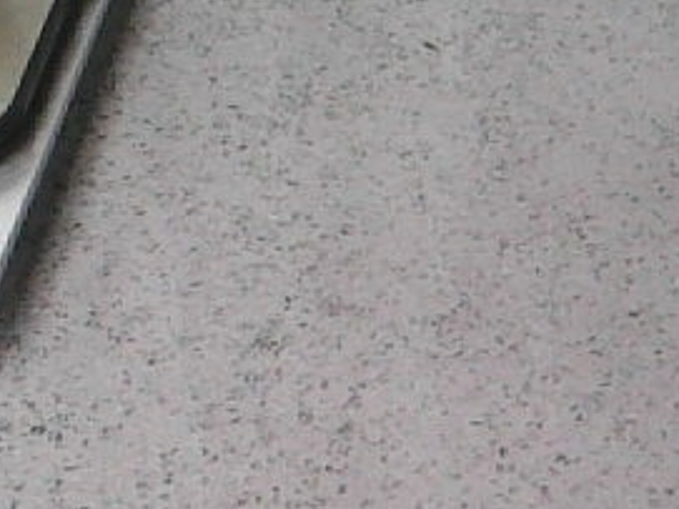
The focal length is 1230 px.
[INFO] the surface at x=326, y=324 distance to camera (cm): 34.6
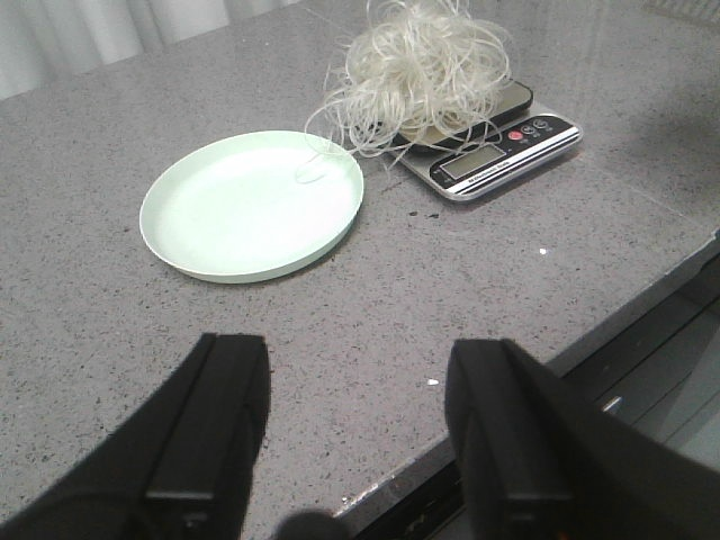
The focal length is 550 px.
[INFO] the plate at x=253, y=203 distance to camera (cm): 46.8
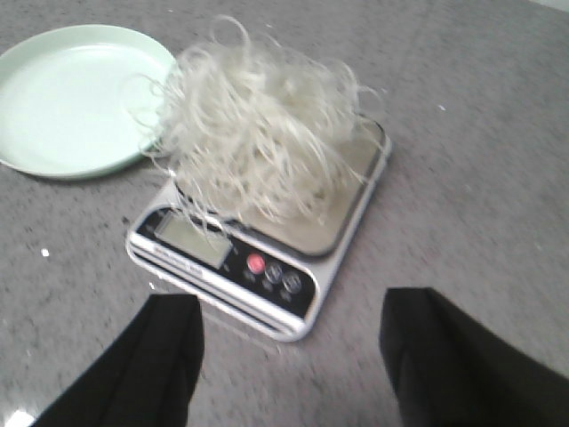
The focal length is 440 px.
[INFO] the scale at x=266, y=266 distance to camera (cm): 31.8
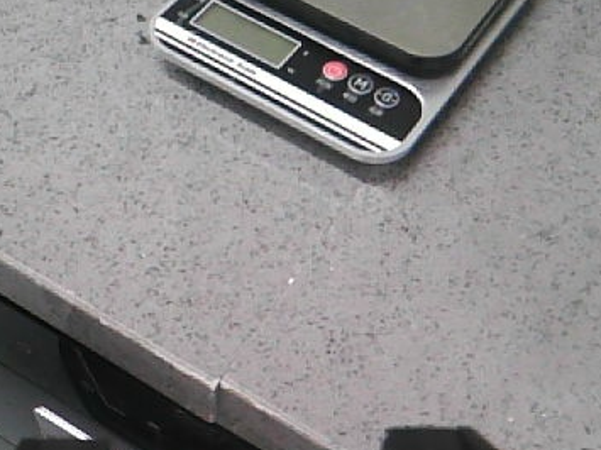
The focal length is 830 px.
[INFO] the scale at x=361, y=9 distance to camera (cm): 42.0
